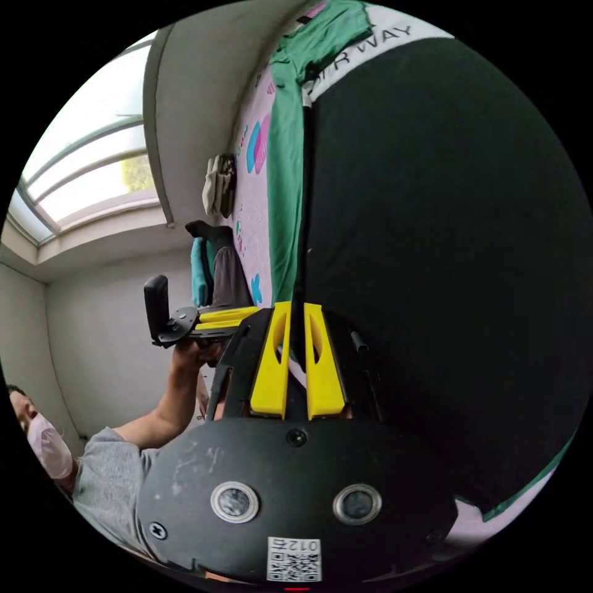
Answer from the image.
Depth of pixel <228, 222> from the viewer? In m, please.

0.717 metres

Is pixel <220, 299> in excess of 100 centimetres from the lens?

no

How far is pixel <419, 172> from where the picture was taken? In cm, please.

6.7 centimetres

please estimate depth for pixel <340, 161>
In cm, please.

11.3 centimetres

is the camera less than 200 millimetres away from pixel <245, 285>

no

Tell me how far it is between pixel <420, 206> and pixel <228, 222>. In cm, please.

81.3 centimetres

